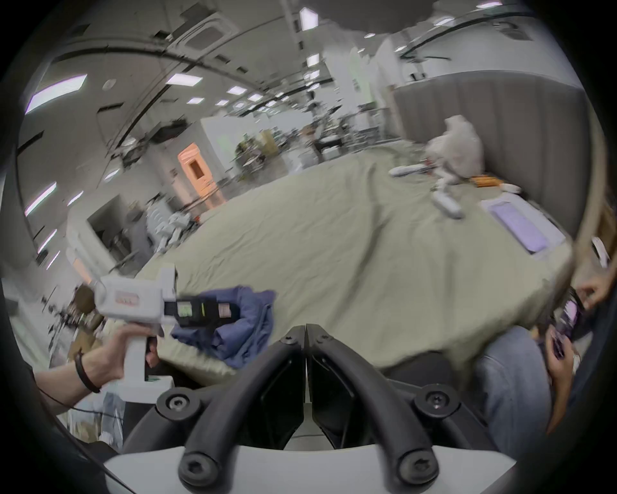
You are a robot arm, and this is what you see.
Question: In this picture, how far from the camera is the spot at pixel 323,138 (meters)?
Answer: 3.690 m

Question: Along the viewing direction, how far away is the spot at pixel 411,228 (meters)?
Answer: 0.352 m

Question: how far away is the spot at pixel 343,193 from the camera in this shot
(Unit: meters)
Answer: 0.601 m

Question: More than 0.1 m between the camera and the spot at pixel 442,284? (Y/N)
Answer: Y

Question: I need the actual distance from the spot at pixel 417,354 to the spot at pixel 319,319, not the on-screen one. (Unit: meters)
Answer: 0.155 m

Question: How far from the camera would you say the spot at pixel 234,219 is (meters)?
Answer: 0.827 m

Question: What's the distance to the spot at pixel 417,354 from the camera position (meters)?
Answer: 0.175 m

